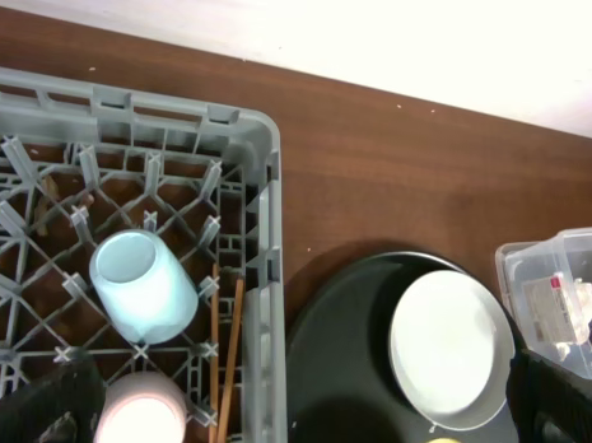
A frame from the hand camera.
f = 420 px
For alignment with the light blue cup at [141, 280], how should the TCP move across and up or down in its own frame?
Move 12.0 cm to the left and 9.3 cm down.
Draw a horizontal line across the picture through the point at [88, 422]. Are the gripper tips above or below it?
The gripper tips appear above the point at [88, 422] in the picture.
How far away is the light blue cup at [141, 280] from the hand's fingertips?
23.7 cm away.
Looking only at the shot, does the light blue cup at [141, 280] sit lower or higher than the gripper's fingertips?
The light blue cup at [141, 280] is higher in the shot.
